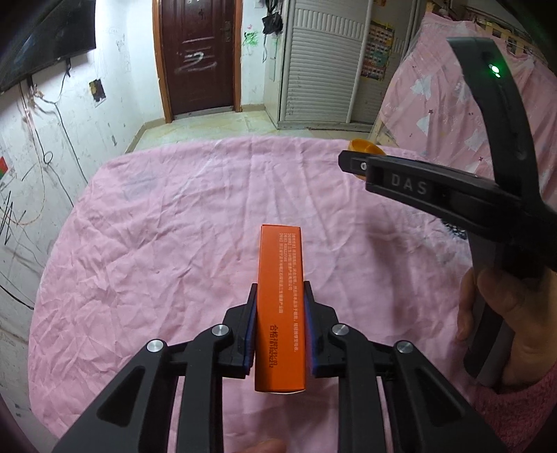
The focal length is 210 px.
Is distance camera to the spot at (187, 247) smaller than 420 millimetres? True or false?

True.

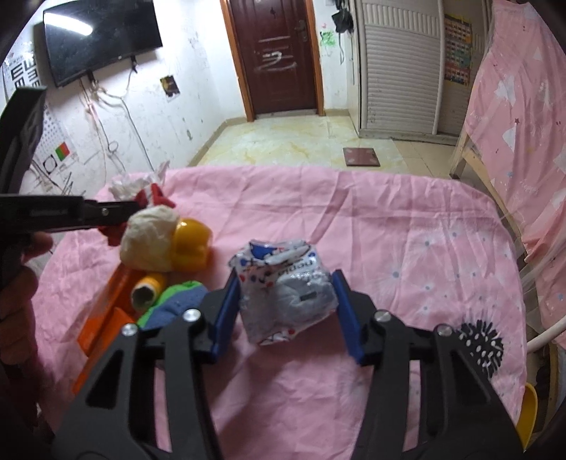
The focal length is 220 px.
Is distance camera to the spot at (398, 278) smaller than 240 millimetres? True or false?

True.

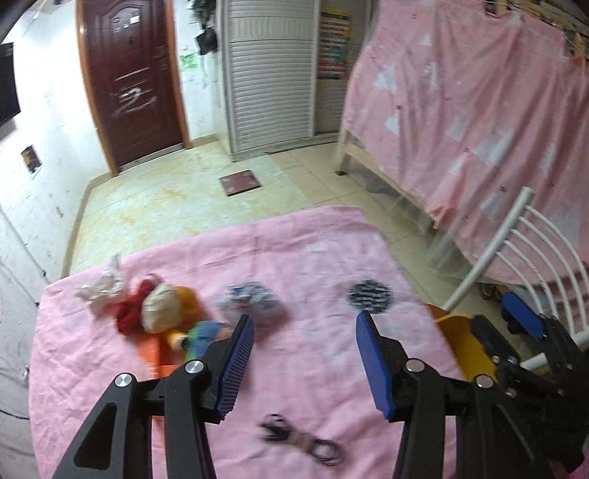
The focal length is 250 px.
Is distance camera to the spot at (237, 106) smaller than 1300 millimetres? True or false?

False.

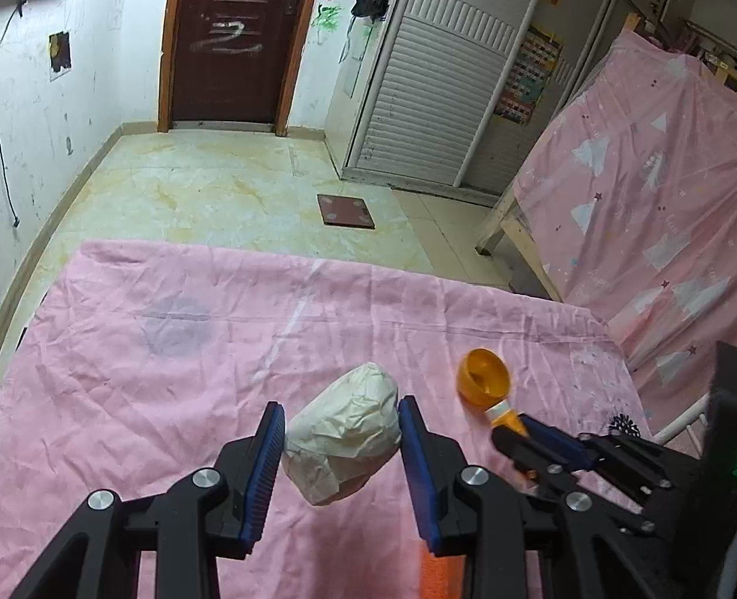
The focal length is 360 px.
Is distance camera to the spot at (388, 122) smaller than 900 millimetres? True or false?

False.

